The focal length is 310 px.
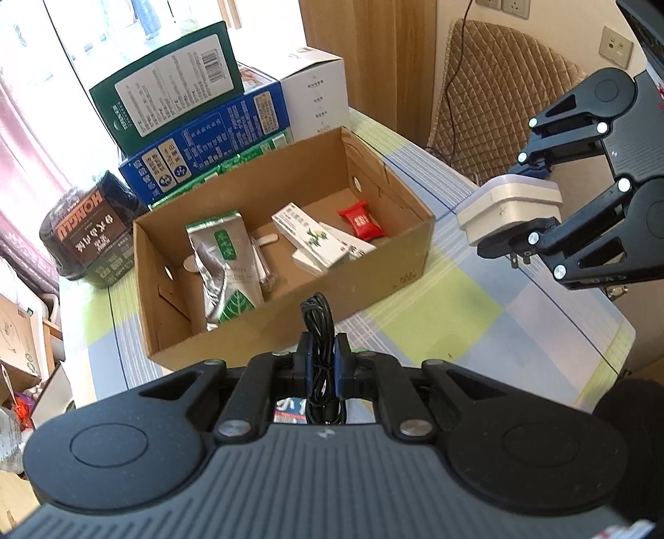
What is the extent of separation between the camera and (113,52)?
1023mm

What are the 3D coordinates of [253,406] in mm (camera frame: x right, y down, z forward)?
(-17, 34, 68)

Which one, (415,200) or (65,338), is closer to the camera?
(415,200)

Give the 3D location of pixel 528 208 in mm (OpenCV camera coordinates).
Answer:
(120, -33, 151)

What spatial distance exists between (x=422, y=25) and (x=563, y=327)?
89.7cm

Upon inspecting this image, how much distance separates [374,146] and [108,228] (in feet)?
1.667

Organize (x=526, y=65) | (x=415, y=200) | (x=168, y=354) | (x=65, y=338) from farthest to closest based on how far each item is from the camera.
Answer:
(x=526, y=65) → (x=65, y=338) → (x=415, y=200) → (x=168, y=354)

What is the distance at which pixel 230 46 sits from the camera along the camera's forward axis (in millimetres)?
331

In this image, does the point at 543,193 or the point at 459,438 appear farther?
the point at 543,193

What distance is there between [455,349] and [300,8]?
2.313 feet

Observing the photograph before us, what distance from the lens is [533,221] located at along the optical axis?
0.475 feet

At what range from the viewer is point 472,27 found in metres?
0.594

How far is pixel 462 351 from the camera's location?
0.351 meters

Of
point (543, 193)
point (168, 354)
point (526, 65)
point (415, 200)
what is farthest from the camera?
point (526, 65)

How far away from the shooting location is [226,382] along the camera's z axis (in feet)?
0.288

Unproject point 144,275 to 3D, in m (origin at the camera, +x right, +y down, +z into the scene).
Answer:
(-0.218, 0.013, 0.332)

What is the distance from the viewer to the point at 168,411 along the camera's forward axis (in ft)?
0.198

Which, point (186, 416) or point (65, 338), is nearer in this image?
point (186, 416)

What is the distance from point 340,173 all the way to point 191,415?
0.464m

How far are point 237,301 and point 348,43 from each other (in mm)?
673

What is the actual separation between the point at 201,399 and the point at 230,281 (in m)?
0.306

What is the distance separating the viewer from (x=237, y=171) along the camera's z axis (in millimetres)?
399

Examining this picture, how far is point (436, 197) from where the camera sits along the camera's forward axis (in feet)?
1.611
